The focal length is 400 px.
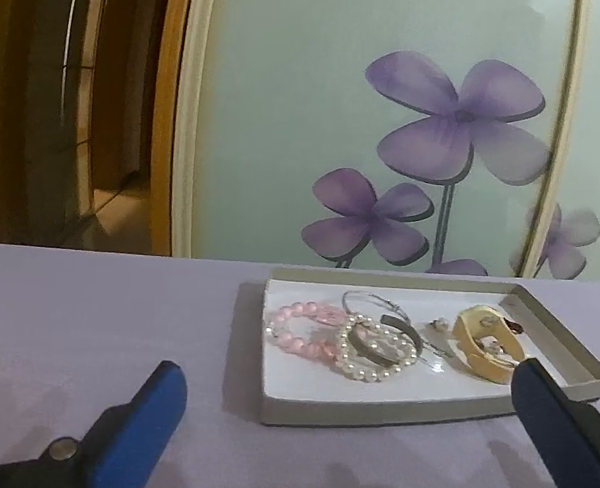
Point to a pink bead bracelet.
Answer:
[298,329]

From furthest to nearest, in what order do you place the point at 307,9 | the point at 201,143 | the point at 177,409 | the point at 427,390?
the point at 201,143 → the point at 307,9 → the point at 427,390 → the point at 177,409

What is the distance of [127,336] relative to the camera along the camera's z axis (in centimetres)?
30.8

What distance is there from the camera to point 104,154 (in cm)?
278.7

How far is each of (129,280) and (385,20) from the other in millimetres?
633

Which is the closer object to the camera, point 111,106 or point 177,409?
point 177,409

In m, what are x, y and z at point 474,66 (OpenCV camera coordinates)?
(0.347, -0.372, 0.701)

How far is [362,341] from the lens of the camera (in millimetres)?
313

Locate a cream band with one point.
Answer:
(481, 345)

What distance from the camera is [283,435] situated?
0.233 meters

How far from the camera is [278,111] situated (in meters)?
0.719

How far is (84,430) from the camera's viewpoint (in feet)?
0.684

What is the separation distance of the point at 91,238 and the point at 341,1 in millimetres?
2271

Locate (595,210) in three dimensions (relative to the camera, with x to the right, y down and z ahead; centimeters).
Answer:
(82.3, -10.3, 88.7)

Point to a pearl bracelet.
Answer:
(375,358)

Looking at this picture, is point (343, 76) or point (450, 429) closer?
point (450, 429)

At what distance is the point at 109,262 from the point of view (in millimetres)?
425

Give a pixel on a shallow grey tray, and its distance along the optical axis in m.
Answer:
(565,345), 0.322 m

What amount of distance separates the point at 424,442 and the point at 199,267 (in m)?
0.309

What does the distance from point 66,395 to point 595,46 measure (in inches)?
46.18

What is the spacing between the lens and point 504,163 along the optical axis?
78.7 cm
